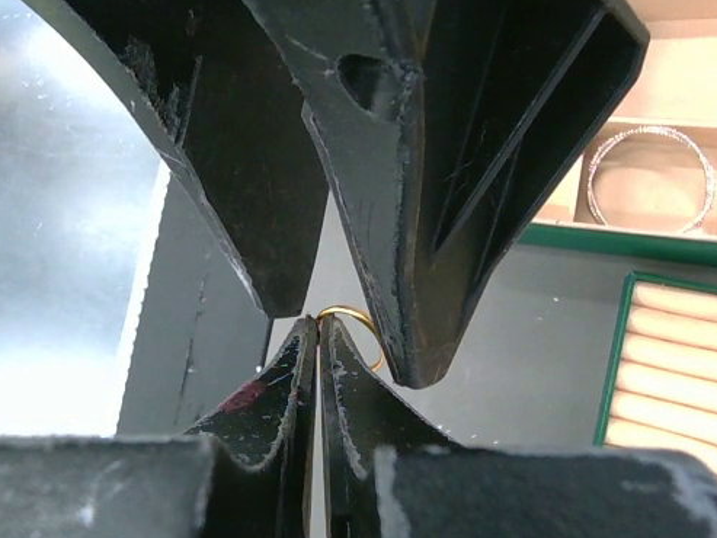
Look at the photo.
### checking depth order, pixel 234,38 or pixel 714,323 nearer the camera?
pixel 234,38

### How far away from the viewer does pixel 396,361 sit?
11.9cm

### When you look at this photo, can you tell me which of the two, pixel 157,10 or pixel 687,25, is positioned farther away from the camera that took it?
pixel 687,25

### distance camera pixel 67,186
49.8cm

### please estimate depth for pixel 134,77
9.9cm

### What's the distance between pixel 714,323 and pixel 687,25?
18.7cm

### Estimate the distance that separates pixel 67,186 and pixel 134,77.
45.8cm

